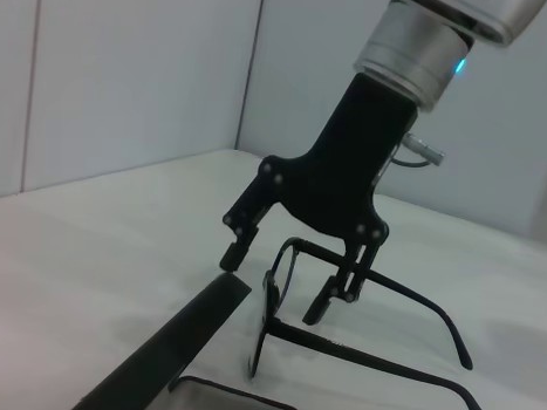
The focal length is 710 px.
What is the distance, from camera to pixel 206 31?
2.636 feet

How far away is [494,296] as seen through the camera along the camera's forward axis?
62.5 centimetres

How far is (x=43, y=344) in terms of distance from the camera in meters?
0.400

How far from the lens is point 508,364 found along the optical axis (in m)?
0.496

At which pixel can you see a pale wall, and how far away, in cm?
(143, 56), 71.0 cm

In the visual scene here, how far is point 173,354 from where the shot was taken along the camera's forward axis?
27.3cm

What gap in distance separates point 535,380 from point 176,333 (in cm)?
30.6

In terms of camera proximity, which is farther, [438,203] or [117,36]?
[438,203]

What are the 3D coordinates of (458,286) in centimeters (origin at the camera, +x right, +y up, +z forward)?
(16.6, -7.3, 63.3)

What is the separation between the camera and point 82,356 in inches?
15.58

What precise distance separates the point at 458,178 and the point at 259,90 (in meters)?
0.278

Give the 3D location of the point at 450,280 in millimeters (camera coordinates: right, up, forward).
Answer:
(162, -69, 645)

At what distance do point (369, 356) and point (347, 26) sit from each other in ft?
1.892

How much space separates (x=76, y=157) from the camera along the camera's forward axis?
0.664 m

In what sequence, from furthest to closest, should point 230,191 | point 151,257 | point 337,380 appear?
point 230,191 → point 151,257 → point 337,380

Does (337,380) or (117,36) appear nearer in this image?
(337,380)

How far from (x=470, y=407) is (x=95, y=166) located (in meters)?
0.429

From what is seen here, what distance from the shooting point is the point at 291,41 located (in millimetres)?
902
